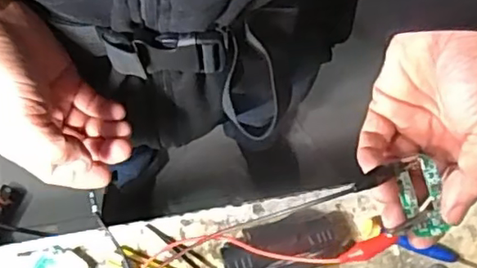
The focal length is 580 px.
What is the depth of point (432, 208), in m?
0.319
